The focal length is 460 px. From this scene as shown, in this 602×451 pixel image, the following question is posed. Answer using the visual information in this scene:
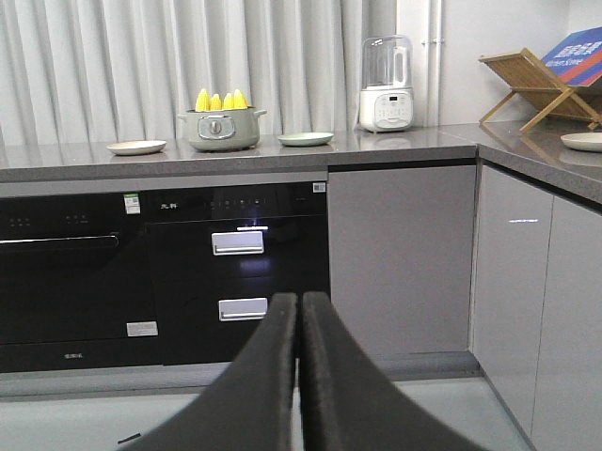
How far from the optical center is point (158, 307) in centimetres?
155.4

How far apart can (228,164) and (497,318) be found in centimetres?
90.6

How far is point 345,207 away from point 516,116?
101.5 centimetres

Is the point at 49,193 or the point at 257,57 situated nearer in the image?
the point at 49,193

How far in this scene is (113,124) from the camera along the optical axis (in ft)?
6.62

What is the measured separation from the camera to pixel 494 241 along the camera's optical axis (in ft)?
4.41

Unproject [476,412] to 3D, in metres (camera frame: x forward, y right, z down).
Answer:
(1.452, 0.533, 0.614)

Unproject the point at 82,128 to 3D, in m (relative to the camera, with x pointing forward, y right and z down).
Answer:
(2.021, -0.939, -0.358)

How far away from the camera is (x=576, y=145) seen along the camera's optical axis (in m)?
1.17

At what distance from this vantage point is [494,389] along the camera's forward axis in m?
1.52

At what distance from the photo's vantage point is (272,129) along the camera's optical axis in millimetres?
2010

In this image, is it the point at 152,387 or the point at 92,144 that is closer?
the point at 152,387

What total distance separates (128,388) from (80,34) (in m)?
1.39

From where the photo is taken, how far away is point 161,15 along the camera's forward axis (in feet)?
6.28

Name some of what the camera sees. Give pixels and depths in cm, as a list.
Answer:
- wooden rack [536, 89]: 166.6 cm

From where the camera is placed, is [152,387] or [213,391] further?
[152,387]

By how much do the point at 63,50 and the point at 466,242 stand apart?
68.05 inches

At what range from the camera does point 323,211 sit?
147.2 cm
